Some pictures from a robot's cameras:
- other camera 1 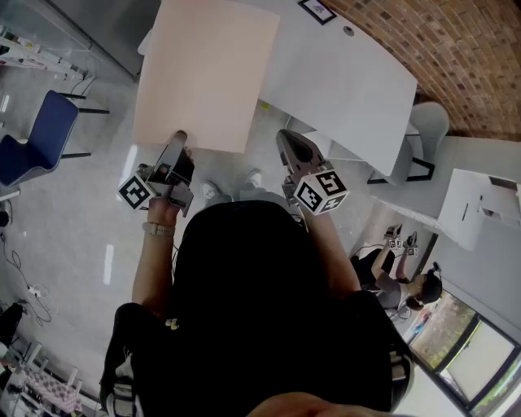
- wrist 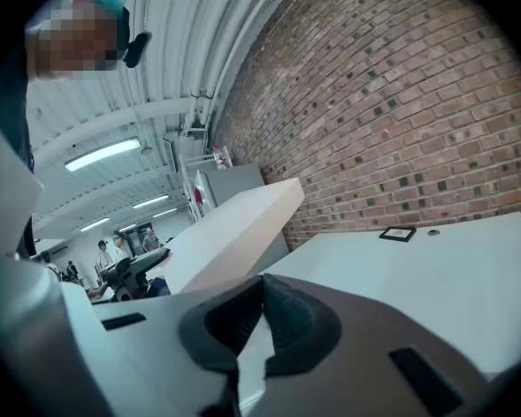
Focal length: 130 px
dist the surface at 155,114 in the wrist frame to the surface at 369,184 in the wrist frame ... 2417 mm
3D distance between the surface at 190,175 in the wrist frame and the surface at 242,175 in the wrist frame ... 808 mm
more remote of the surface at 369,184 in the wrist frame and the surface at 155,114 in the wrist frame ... the surface at 155,114 in the wrist frame
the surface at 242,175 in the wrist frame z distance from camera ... 1151 mm
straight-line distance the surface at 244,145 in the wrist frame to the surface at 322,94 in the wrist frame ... 1004 mm
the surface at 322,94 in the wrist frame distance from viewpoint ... 600 mm
